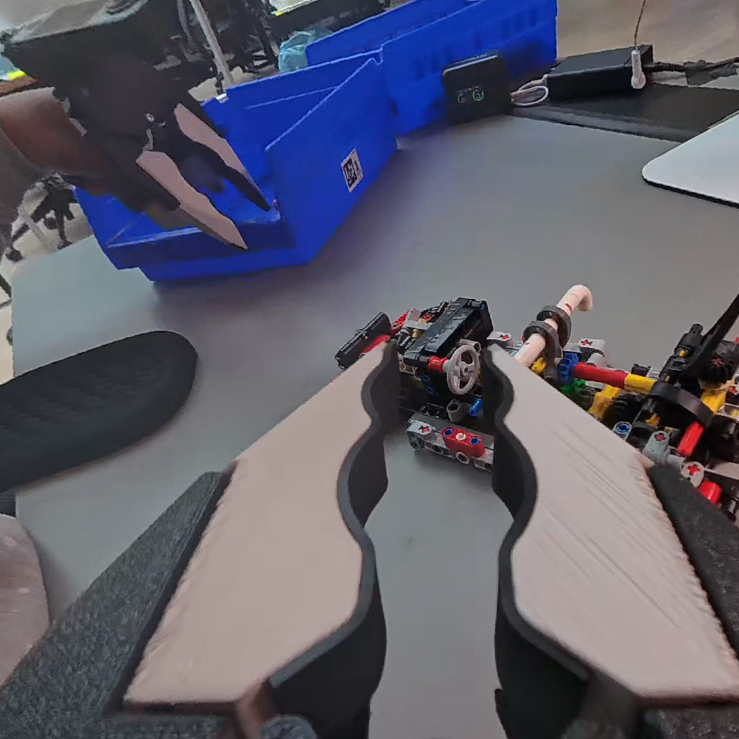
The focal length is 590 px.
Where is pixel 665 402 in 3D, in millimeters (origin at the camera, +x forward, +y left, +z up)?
(214, -115, -13)

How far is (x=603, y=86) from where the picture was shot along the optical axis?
64.9 cm

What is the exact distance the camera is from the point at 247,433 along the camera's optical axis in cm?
37.9

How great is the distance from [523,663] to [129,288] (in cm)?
63.7

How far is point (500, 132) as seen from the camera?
66.1 cm

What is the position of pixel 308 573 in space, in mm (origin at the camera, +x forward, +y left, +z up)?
(77, 7, -27)

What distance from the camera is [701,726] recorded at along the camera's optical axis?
54mm

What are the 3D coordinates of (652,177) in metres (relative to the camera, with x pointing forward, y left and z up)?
(0.460, -0.229, 0.153)

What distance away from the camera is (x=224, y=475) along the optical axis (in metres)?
0.096

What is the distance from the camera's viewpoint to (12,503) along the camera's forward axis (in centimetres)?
40.4

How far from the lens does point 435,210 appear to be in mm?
552

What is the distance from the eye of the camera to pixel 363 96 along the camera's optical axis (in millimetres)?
645

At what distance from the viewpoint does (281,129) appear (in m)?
0.791
